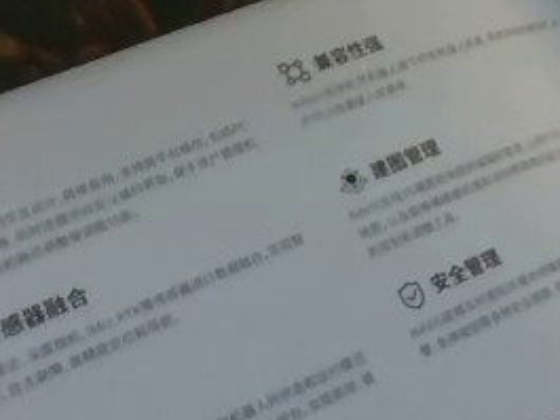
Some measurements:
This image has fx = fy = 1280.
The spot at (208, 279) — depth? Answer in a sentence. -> That's 12.4 inches.
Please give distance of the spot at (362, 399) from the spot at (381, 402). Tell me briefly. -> Approximately 0.2 inches.
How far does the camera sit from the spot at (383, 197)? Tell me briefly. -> About 13.1 inches.
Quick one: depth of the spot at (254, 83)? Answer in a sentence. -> It's 13.4 inches away.
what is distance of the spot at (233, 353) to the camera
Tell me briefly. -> Close to 12.1 inches.
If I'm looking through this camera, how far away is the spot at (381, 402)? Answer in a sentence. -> The depth is 12.2 inches.
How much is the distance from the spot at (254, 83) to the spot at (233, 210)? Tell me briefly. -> Just about 1.5 inches.
